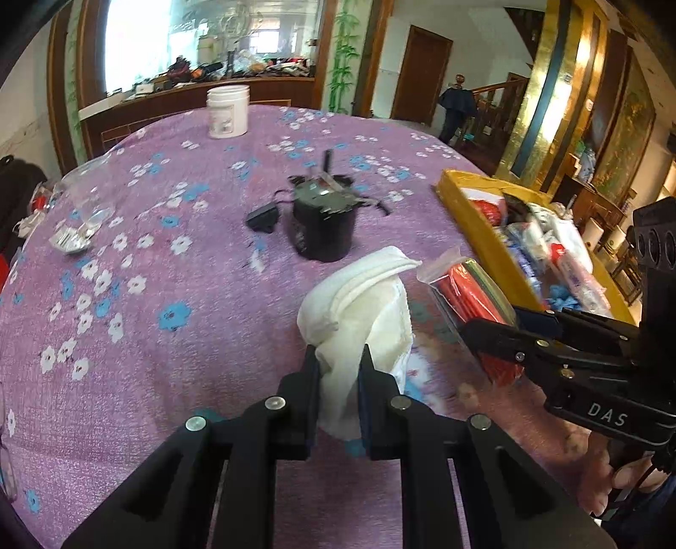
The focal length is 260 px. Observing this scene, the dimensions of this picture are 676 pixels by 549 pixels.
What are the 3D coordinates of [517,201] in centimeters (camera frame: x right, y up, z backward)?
(23.3, 9.8, -27.3)

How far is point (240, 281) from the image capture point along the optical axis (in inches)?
7.78

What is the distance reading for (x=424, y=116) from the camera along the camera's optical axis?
420.2cm

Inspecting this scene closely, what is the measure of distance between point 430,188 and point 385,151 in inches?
6.29

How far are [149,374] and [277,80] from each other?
1197mm

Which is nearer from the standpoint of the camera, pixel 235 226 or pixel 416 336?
pixel 416 336

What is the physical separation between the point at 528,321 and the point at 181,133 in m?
0.664

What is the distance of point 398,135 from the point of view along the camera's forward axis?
23.52 inches

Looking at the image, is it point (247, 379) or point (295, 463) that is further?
point (247, 379)

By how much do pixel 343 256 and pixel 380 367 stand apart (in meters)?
0.138

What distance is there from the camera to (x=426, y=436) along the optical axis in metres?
0.061

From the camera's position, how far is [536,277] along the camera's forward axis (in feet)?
0.715

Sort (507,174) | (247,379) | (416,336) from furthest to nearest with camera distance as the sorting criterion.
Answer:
(507,174)
(416,336)
(247,379)

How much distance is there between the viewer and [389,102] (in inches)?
156.53

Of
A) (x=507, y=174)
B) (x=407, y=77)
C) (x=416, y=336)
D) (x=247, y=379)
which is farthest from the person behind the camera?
(x=407, y=77)

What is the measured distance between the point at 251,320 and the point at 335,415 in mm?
100

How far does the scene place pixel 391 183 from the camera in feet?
1.197

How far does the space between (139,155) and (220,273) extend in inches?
16.30

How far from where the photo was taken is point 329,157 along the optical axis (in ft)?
0.638

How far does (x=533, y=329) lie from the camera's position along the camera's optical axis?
5.45 inches

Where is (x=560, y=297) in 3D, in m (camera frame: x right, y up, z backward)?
(0.223, -0.021, -0.190)

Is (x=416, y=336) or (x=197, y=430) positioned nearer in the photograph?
(x=197, y=430)

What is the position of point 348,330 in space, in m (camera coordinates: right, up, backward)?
(0.005, -0.023, -0.108)
